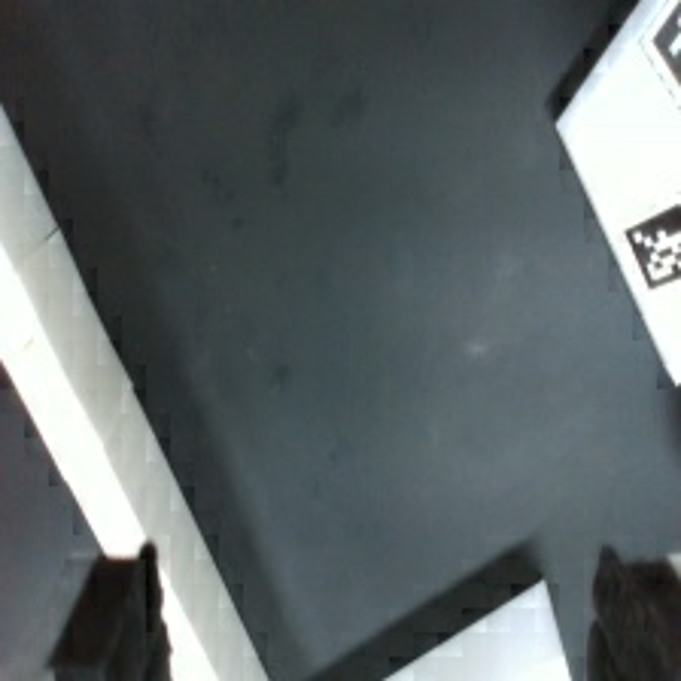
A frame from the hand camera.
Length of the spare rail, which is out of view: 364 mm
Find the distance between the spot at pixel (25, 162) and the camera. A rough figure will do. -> Approx. 204 millimetres.
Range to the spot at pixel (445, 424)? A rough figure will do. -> Approx. 230 millimetres.
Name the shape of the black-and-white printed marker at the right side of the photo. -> Square
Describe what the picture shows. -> A dark grey surface is seen from above with a long white bar on the left, white objects at the right and bottom, black-and-white square markers on the right one, and two dark gripper fingers at the bottom corners.
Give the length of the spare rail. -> 364 mm
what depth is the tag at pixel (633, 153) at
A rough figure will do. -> Approx. 177 millimetres.
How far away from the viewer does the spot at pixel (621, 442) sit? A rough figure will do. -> Approx. 228 millimetres.
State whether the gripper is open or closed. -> The gripper is open, with its two dark fingers set wide apart.
